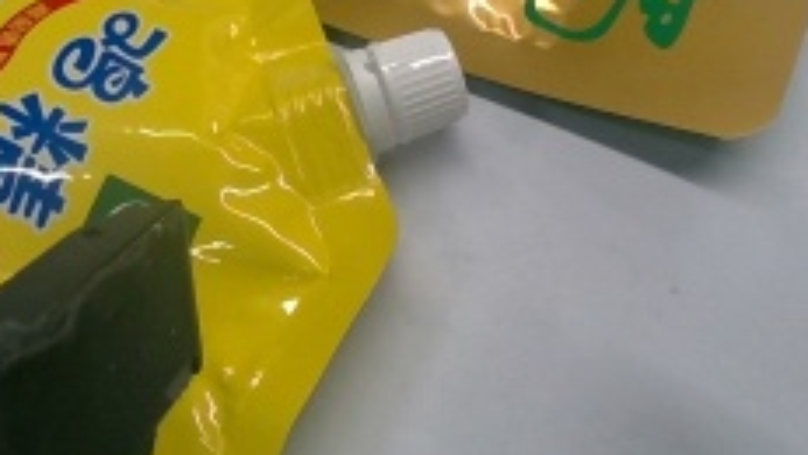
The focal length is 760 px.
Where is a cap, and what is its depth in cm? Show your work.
Location: (407, 78)
Edge pixels: (353, 103), (460, 68)
Apparent size = √((460 − 353)² + (103 − 68)²) = 113 px
Real size ≈ 2.2 cm
Depth = focal length × real size ÷ apparent size = 760 × 2.2 ÷ 113 = 14.8 cm
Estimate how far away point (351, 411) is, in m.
0.136
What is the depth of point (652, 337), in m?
0.141
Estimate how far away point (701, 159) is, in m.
0.160
